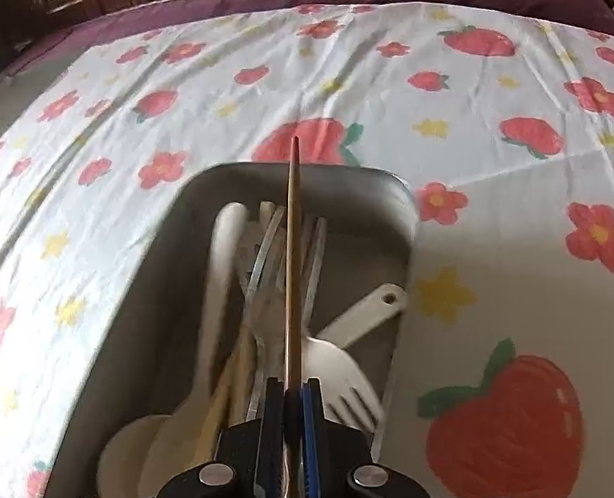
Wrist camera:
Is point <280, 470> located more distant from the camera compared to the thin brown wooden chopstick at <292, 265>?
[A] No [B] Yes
A
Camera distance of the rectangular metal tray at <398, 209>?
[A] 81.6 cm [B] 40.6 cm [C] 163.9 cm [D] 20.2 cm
D
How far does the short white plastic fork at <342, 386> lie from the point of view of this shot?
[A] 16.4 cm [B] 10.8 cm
A
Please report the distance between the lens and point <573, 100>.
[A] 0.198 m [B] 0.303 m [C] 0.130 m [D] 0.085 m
B
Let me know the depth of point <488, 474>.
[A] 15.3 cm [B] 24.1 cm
A
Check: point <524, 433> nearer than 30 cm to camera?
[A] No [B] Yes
B
